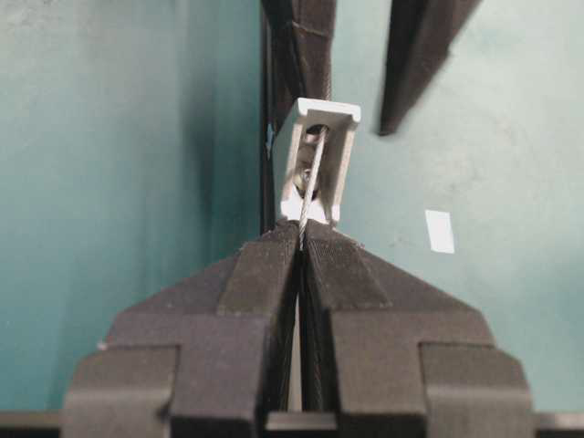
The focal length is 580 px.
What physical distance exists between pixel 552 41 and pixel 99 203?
0.246 metres

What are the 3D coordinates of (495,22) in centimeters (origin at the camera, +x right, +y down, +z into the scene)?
(10.9, -9.9, 29.7)

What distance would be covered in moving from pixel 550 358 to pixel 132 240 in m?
0.142

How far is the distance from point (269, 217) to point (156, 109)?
7.1 cm

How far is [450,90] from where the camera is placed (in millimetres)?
269

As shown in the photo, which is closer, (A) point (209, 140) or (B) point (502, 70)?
(A) point (209, 140)

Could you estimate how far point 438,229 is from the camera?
0.773ft

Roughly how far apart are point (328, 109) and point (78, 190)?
0.093m

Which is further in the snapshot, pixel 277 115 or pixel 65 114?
pixel 65 114

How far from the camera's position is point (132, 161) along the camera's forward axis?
0.682 feet

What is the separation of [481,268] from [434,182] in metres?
0.130

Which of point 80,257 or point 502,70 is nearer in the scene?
point 80,257

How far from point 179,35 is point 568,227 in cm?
18.6

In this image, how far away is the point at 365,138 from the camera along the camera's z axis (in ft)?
0.800

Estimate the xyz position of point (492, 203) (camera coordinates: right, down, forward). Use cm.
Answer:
(9.0, -0.5, 24.9)

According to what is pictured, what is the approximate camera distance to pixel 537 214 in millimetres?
253

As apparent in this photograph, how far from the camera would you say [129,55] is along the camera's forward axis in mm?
225

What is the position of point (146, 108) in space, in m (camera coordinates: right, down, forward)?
(-0.051, -0.040, 0.218)

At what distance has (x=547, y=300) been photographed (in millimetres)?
99

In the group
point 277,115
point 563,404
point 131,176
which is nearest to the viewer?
point 563,404

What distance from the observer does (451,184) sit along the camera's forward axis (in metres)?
0.247

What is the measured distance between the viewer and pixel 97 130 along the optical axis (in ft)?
0.685

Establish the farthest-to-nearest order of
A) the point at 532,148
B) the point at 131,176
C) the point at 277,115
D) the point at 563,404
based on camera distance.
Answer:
the point at 532,148, the point at 131,176, the point at 277,115, the point at 563,404
